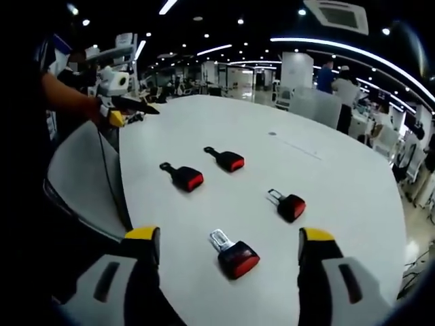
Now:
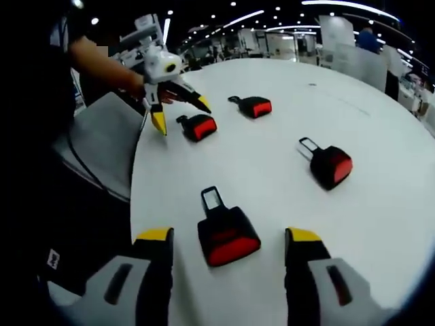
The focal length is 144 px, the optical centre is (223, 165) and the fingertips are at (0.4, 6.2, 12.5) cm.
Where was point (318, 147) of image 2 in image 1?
[282, 195]
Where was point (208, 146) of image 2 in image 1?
[198, 196]
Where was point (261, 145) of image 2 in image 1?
[240, 195]
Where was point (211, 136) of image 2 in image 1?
[200, 187]
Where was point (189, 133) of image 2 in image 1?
[181, 184]
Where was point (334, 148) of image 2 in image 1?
[293, 196]
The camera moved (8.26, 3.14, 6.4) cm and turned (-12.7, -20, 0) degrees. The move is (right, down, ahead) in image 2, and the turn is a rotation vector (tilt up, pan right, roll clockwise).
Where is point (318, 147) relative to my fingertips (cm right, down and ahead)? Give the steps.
In image 1: (282, 195)
Lens distortion: too large to triangulate
Estimated depth ≈ 17.3 cm
Right of the camera ≈ 13.7 cm
Down from the camera ≈ -2.7 cm
Offset = (right, down, depth) - fingertips = (13.7, -2.7, 17.3) - (0.4, 6.2, 12.5) = (13.3, -8.9, 4.8) cm
Between the fingers? no
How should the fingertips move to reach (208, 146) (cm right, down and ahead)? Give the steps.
In image 1: (198, 196)
Lens distortion: small
With the camera's turn undone = (198, 196) rotated by (12.7, 20, 0) degrees = (249, 163)
Disparity in x = 249 - 208 = 41 px
Pixels from centre = 249 - 223 = 26 px
Depth = (focal length * move right - pixels from centre * move ahead) / disparity = (144 * 8.26 - 26 * 6.4) / 41 = (1189.44 - 166.4) / 41 = 1023.04 / 41 = 25.0 cm
Right of the camera = (x - centre x) * depth / focal length = (208 - 223) * 25.0 / 144 = -2.6 cm
Down from the camera = (y - centre y) * depth / focal length = (146 - 165) * 25.0 / 144 = -3.3 cm
Offset = (right, down, depth) - fingertips = (-2.6, -3.3, 25.0) - (0.4, 6.2, 12.5) = (-3.0, -9.5, 12.5) cm
Between the fingers? no
